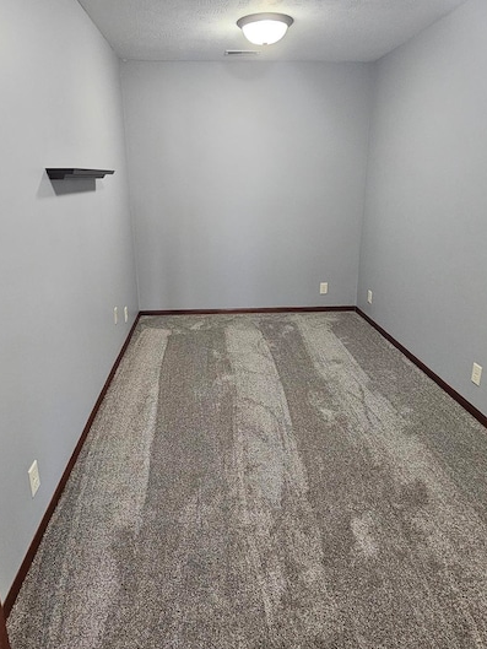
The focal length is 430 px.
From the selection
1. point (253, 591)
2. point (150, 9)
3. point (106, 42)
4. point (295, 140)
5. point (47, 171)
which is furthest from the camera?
point (295, 140)

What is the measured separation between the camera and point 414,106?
321cm

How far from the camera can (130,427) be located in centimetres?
258

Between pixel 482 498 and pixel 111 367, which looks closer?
pixel 482 498

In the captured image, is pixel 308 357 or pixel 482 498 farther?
pixel 308 357

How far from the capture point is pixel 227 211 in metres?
4.20

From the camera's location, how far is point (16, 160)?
160 centimetres

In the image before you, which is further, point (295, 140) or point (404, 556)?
point (295, 140)

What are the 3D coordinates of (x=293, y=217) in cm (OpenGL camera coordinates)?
(50, 108, -428)

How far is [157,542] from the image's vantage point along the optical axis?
179cm

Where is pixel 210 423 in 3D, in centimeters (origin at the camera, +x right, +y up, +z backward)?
(-20, -58, -260)

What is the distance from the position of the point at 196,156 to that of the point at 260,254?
1126mm

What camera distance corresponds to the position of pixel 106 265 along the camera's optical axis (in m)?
3.08

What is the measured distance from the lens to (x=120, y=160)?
3.67 meters

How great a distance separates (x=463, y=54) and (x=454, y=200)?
0.86 m

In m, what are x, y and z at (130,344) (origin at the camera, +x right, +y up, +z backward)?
(-0.99, -0.16, -3.79)

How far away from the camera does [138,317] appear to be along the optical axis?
440 centimetres

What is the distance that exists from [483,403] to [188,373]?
1.93 meters

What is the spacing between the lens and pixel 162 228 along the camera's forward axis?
4.20 meters

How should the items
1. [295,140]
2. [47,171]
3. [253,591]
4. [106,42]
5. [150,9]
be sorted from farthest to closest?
[295,140] > [106,42] > [150,9] > [47,171] > [253,591]

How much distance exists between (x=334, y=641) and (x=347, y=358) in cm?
224

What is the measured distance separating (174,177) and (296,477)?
301 centimetres

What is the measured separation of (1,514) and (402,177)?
11.2 feet
